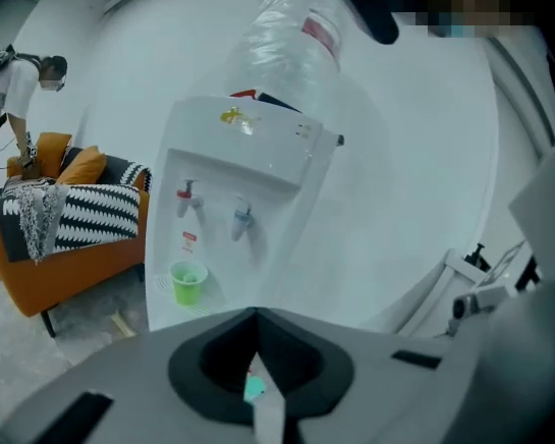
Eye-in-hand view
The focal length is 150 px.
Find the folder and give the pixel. No folder in view, so I can't say.
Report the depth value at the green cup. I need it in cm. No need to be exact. The depth is 23 cm.
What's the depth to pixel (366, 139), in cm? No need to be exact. Maybe 48 cm.
